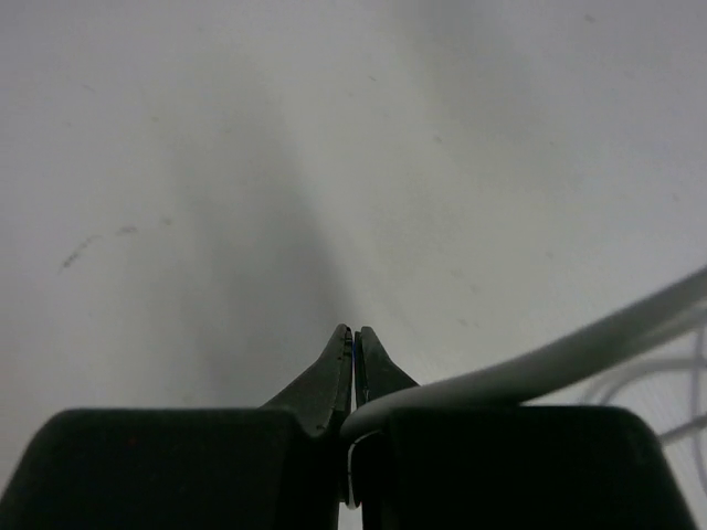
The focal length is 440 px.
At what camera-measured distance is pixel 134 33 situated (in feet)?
0.805

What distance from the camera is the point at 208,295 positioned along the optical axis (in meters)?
0.218

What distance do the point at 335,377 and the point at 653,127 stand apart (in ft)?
0.798

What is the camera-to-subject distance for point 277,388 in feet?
0.690

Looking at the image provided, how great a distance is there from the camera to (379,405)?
0.079 metres

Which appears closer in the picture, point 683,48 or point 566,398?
point 566,398

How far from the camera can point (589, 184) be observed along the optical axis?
0.231 metres

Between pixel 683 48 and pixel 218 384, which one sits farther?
pixel 683 48

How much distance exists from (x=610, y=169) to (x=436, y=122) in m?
0.098

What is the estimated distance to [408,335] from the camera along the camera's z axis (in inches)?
8.49

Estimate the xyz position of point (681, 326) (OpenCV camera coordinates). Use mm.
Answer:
(165, 29, 217)

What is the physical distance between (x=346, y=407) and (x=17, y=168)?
24.6 cm

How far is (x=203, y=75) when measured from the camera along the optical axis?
24.1cm

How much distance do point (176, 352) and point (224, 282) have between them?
0.137 feet

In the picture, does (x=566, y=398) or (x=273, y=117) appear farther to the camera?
(x=273, y=117)

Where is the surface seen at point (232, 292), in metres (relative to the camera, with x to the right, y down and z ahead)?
(-0.063, 0.012, 0.219)

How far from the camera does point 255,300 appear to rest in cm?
21.8
